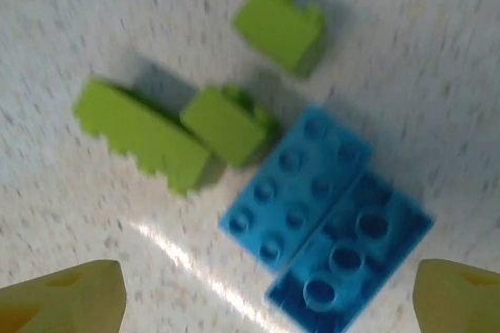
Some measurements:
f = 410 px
tool tip to the studded blue brick seen at (319, 158) (mm) ... 73
tool tip to the small green brick seen at (284, 31) (mm) ... 95
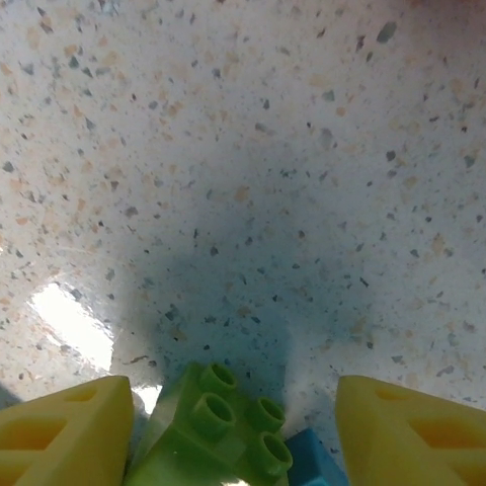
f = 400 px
tool tip to the studded blue brick seen at (314, 468) (mm) ... 31
tool tip to the lime green brick seen at (209, 435) (mm) ... 14
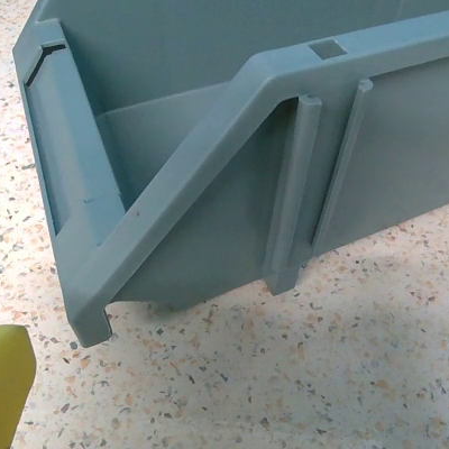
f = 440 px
tool tip to the grey bin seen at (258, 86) (mm) ... 55
